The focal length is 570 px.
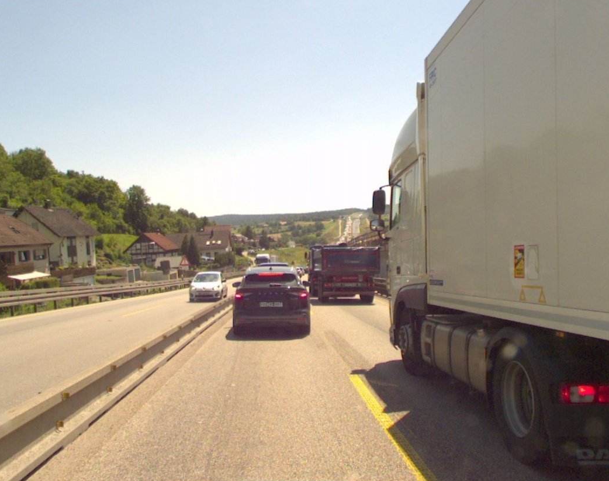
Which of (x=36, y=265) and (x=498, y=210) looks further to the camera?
(x=36, y=265)

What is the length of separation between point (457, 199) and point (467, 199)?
24 centimetres

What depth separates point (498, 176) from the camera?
4.77 metres

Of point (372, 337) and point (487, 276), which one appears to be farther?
point (372, 337)

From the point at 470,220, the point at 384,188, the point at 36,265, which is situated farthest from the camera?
the point at 36,265

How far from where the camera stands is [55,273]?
239 feet

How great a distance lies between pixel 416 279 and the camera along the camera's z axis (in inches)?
299

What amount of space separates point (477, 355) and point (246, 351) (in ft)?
19.1

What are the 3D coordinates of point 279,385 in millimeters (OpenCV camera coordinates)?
(-348, 1908, 7448)

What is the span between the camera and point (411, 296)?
7.71 metres

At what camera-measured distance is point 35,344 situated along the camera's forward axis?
11674mm

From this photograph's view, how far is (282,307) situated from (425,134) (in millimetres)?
6125

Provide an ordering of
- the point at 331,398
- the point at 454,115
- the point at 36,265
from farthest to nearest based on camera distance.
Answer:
the point at 36,265
the point at 331,398
the point at 454,115

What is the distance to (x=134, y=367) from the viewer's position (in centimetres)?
757

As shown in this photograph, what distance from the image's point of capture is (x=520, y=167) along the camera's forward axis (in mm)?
4414

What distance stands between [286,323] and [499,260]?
8.13 meters

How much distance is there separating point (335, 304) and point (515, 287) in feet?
67.1

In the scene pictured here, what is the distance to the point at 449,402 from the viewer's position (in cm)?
657

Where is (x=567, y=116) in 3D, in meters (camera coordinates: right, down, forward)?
(1.64, -0.76, 3.75)

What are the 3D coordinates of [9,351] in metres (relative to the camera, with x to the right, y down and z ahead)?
(-5.79, 2.15, 10.57)

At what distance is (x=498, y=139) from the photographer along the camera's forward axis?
4.79 metres

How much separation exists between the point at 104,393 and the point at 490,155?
470 centimetres

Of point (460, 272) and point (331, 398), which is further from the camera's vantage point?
point (331, 398)
